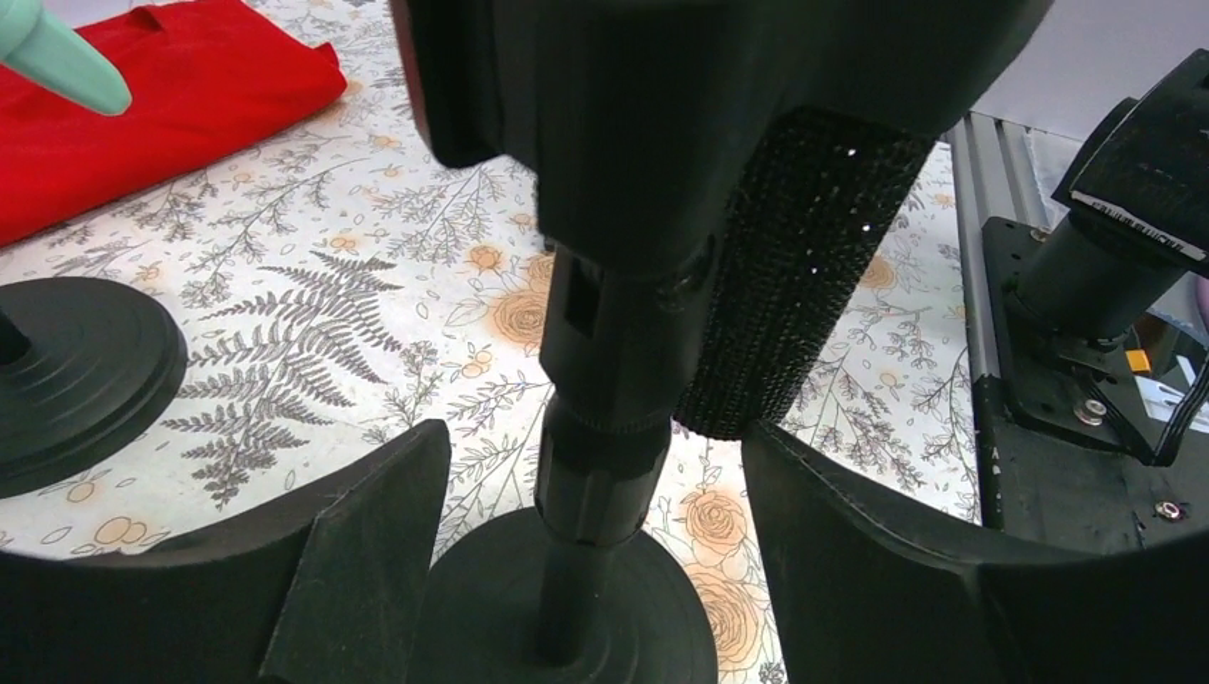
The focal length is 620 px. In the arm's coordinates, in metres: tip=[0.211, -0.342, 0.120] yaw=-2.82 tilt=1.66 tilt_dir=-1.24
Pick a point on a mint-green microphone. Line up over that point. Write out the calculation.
Mint-green microphone: at (47, 53)
Going straight down, the gripper lands at: (566, 608)
Offset right in the picture ≈ -0.188 m
Offset up in the picture ≈ 0.121 m
Picture right, in the arm's axes = (cos(yaw), sin(yaw)) = (cos(-2.82), sin(-2.82)) = (-0.949, -0.316)
Picture up, in the arm's axes = (-sin(yaw), cos(yaw)) = (0.316, -0.949)
Move = offset right × picture right + offset up × picture up = -0.188 × (-0.949, -0.316) + 0.121 × (0.316, -0.949) = (0.217, -0.055) m
Goal = tip + move = (0.211, -0.342) + (0.217, -0.055) = (0.428, -0.397) m
Distance to move = √(0.217² + (-0.055)²) = 0.224 m
Lined up before the move (within 0.02 m)? 0.224 ≥ 0.02, so no
